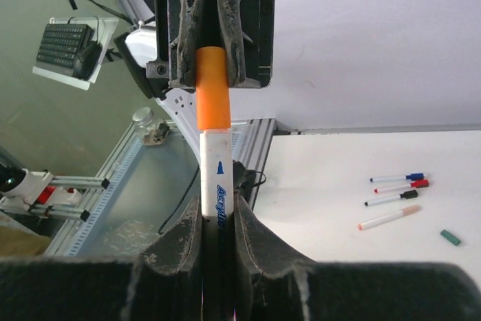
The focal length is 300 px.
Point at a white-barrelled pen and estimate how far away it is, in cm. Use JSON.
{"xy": [389, 217], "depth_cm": 60.0}
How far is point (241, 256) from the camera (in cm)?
8.0
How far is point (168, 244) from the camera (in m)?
0.085
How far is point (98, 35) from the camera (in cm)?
76.4
